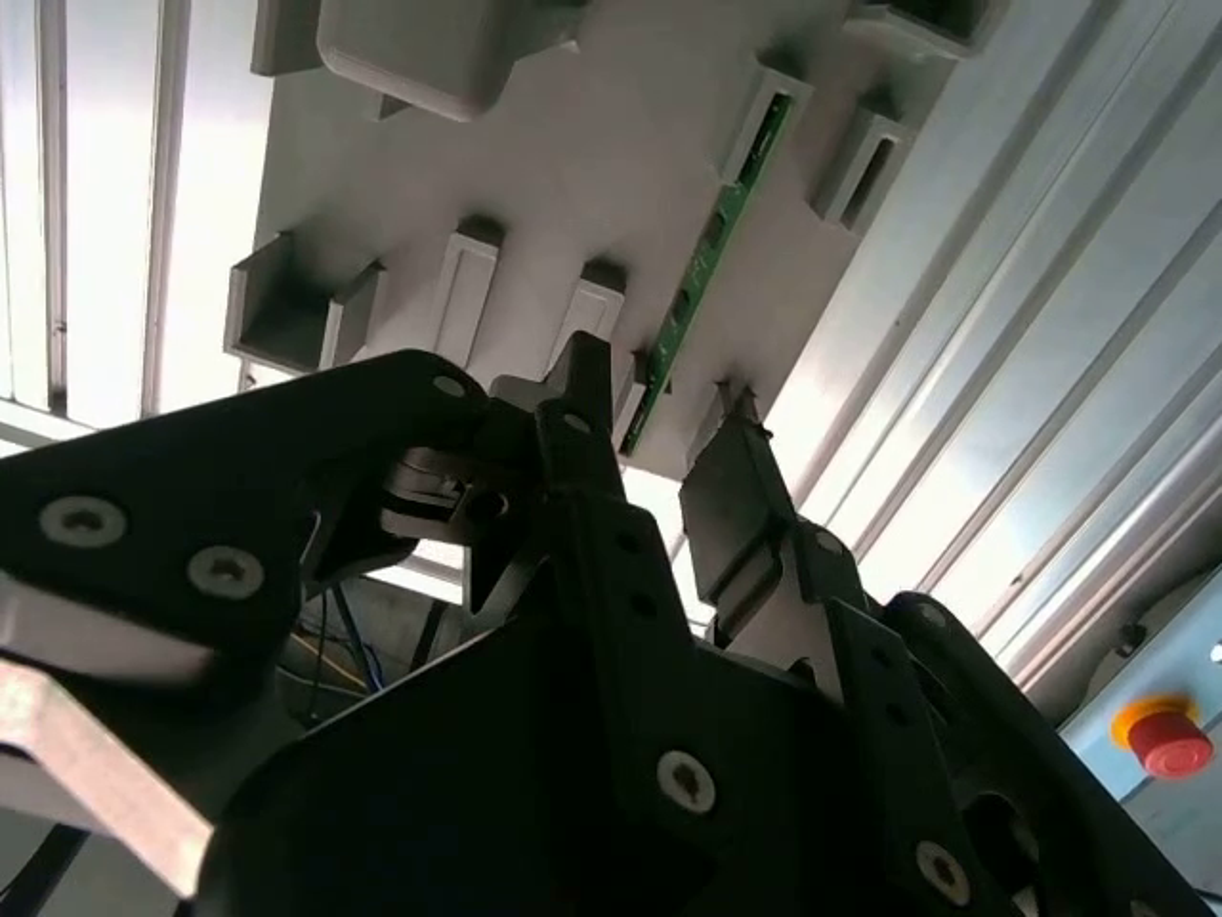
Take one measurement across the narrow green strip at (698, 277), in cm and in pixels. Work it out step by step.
Physical size ≈ 13.2 cm
Edges: (623, 446), (781, 94)
Size in pixels = sqrt((781 - 623)^2 + (446 - 94)^2) = 386 px
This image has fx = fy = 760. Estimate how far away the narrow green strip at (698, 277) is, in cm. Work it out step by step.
Distance = focal length * physical size / size in pixels = 760 * 13.2 / 386 = 26.0 cm
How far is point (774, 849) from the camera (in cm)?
7.0
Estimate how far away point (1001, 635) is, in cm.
37.2
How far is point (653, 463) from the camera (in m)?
0.320
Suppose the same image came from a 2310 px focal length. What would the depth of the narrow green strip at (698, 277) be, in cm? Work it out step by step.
Distance = focal length * physical size / size in pixels = 2310 * 13.2 / 386 = 79.0 cm
